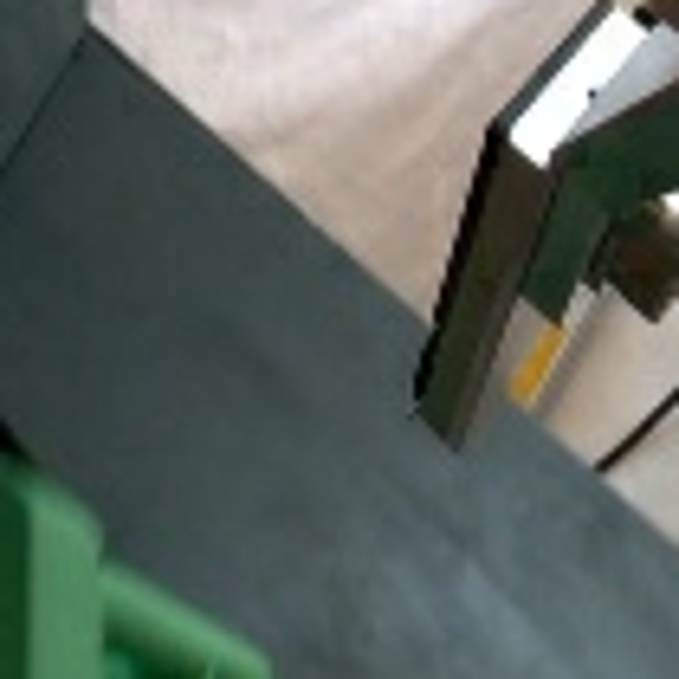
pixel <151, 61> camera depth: 71.1 centimeters
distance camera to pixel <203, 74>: 69.1 centimeters
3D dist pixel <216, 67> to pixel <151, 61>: 5.5 centimeters
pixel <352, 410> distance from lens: 48.5 centimeters
